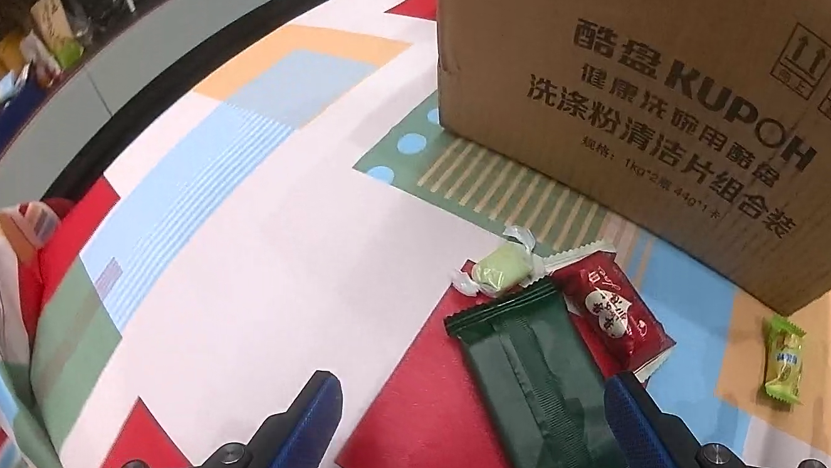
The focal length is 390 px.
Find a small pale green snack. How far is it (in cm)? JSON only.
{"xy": [782, 379], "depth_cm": 13.8}
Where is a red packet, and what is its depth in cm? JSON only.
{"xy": [594, 283], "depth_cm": 15.2}
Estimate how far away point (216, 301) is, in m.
0.162
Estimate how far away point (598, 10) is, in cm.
11.0
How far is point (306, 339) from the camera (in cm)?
15.6
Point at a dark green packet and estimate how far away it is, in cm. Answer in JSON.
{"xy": [534, 371], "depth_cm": 14.4}
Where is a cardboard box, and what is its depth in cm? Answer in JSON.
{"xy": [625, 45], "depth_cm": 11.5}
